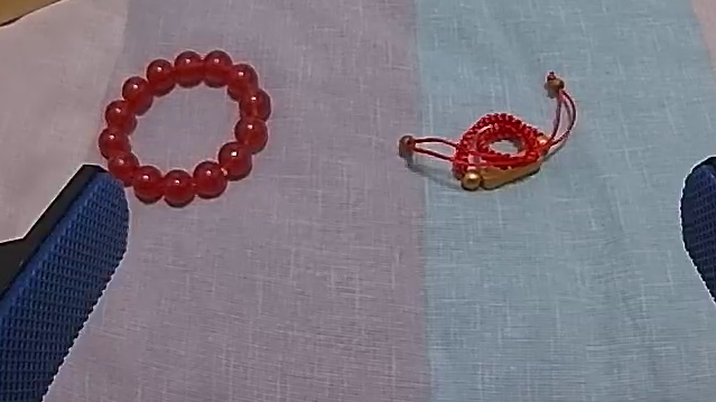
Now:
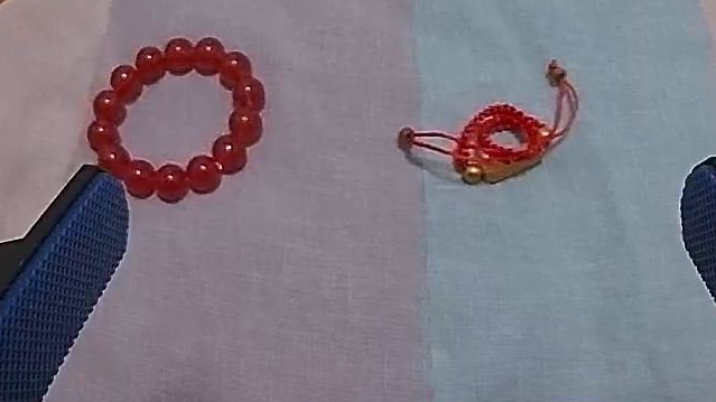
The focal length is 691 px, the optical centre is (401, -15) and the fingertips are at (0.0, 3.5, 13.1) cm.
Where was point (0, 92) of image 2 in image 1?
[15, 101]
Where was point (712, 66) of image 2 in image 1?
[712, 73]
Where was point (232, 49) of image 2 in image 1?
[239, 62]
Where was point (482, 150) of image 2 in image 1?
[481, 156]
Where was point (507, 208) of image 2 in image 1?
[507, 212]
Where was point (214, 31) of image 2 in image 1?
[223, 45]
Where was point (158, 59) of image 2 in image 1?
[168, 72]
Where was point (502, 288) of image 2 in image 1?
[506, 290]
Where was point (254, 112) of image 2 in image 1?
[260, 121]
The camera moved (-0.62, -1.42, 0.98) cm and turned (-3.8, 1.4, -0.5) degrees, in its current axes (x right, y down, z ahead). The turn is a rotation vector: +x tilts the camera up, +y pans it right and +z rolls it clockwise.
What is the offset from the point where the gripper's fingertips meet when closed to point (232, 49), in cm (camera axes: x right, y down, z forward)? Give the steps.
Same point in image 1: (239, 62)
Lens distortion: small
Corrected for the turn = (239, 62) rotated by (3.8, -1.4, 0.5) degrees = (221, 15)
Shift in y = 15 − 49 = -34 px
Pixels from centre = 15 − (-15) = 30 px
Depth = (focal length × move down − pixels from centre × move ahead) / shift = (691 × (-1.42) − 30 × 0.98) / (-34) = (-981.22 − 29.4) / (-34) = -1010.62 / (-34) = 29.7 cm
Right of the camera = (x − centre x) × depth / focal length = (232 − 401) × 29.7 / 691 = -7.3 cm
Down from the camera = (y − centre y) × depth / focal length = (49 − (-15)) × 29.7 / 691 = 2.8 cm
Offset = (right, down, depth) − fingertips = (-7.3, 2.8, 29.7) − (0.0, 3.5, 13.1) = (-7.3, -0.7, 16.6) cm
If I closed now, would that point be between the fingertips? no
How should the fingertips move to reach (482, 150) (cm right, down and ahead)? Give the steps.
Same point in image 1: (481, 156)
Lens distortion: small
Corrected for the turn = (481, 156) rotated by (3.8, -1.4, 0.5) degrees = (462, 108)
Shift in y = 108 − 150 = -42 px
Pixels from centre = 108 − (-15) = 123 px
Depth = (focal length × move down − pixels from centre × move ahead) / shift = (691 × (-1.42) − 123 × 0.98) / (-42) = (-981.22 − 120.54) / (-42) = -1101.76 / (-42) = 26.2 cm
Right of the camera ≈ 3.2 cm
Down from the camera ≈ 6.4 cm
Offset = (right, down, depth) − fingertips = (3.2, 6.4, 26.2) − (0.0, 3.5, 13.1) = (3.2, 2.9, 13.1) cm
If I closed now, would that point be between the fingertips? no
